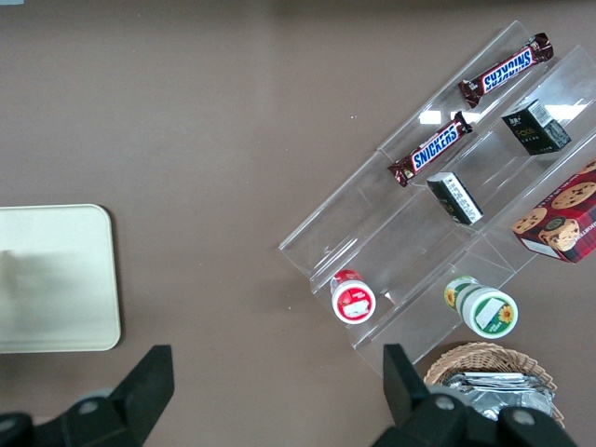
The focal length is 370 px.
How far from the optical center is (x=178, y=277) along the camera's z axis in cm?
63.4

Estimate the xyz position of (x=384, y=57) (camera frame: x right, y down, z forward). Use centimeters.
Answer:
(12.8, -26.1, 59.1)

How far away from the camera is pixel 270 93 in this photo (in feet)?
1.965

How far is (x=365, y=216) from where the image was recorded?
0.614 meters

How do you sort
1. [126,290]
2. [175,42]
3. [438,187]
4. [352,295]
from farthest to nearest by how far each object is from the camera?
[126,290] > [175,42] > [438,187] > [352,295]

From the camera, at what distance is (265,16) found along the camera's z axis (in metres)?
0.585

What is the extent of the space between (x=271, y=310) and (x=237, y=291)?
6.7 centimetres

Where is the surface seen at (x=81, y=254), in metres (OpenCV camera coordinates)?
(-0.377, 0.058, 0.631)

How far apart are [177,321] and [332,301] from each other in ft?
1.094

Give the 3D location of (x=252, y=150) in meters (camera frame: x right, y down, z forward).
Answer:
(-0.084, -0.116, 0.609)

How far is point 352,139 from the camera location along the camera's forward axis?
60.6cm

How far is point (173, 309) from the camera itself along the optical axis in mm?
641

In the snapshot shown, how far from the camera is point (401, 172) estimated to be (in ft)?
1.768

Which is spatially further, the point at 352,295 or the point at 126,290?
the point at 126,290

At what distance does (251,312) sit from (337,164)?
291mm

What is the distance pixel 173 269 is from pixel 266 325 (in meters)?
0.186

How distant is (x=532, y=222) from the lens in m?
0.436

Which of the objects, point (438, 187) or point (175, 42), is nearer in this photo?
point (438, 187)

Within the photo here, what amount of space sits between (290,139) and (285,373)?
40.5cm

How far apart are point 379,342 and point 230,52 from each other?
1.678 ft

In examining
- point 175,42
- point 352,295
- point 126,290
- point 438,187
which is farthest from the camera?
point 126,290

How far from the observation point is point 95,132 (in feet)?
2.007
